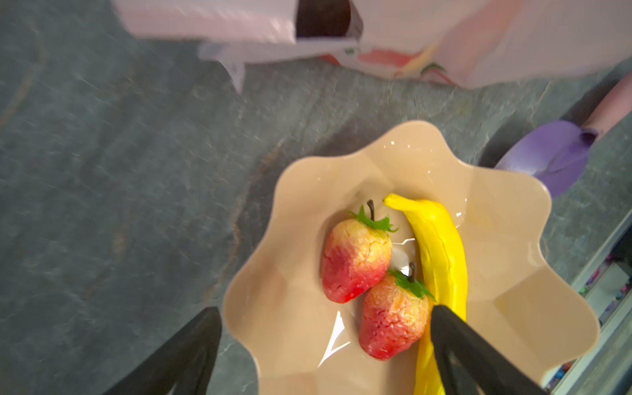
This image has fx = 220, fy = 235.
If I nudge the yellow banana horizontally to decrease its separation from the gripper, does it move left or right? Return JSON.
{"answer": "left"}

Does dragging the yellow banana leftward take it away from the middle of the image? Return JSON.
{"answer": "no"}

